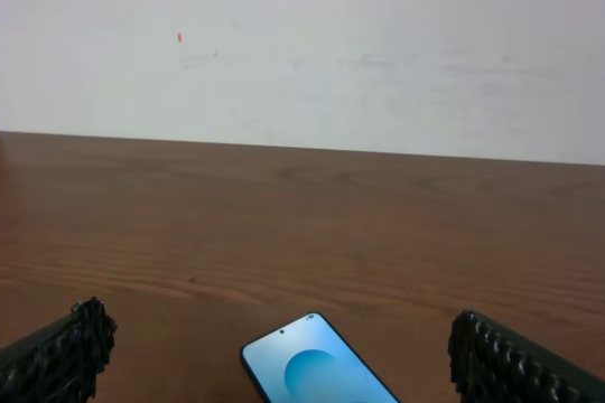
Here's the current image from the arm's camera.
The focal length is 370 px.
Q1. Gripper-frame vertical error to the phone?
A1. Just 14.9 cm down.

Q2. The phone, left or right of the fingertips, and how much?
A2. Close to 1.9 cm right.

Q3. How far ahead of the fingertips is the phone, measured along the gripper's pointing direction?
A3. It's 10.9 cm.

